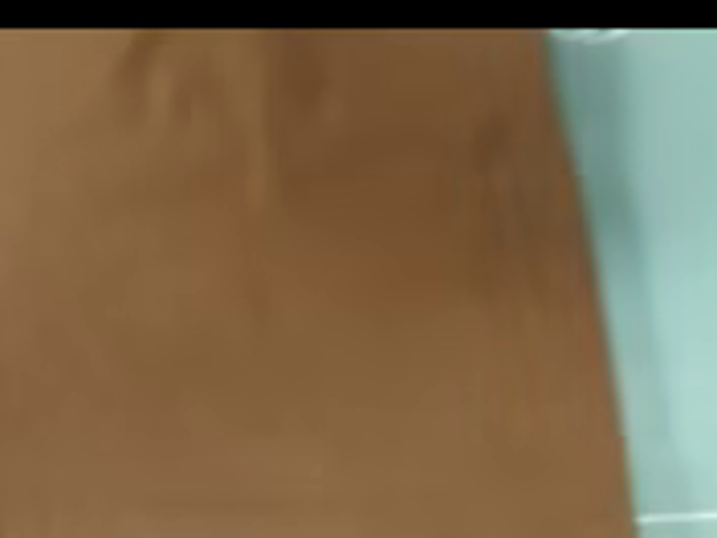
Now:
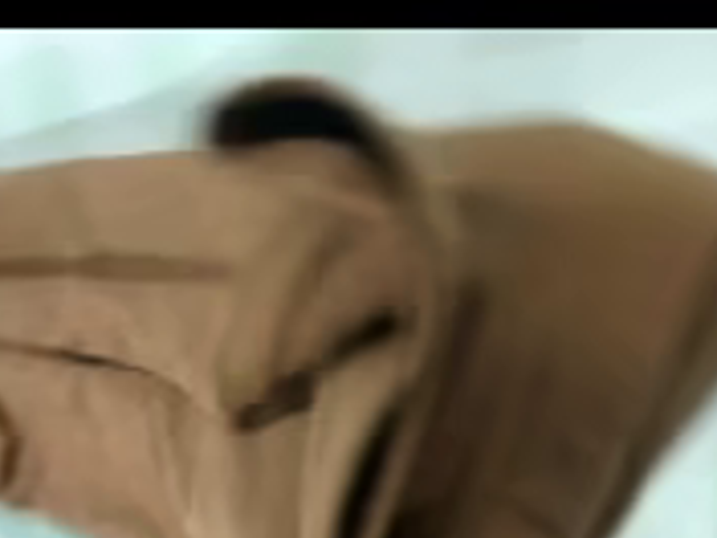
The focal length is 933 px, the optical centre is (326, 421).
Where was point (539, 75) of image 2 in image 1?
out of view
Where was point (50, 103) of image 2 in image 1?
out of view
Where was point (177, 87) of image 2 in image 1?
out of view
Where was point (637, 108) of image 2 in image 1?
out of view
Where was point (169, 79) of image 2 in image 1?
out of view
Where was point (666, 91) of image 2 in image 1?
out of view
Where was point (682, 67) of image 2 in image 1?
out of view
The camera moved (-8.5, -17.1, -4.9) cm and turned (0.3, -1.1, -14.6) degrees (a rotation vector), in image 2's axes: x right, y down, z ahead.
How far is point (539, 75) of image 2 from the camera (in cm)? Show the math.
Match in image 1: out of view, so can't triangulate
Depth by eye ≈ 29.6 cm
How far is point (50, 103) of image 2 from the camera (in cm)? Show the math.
Match in image 1: out of view, so can't triangulate
Depth by eye ≈ 46.1 cm
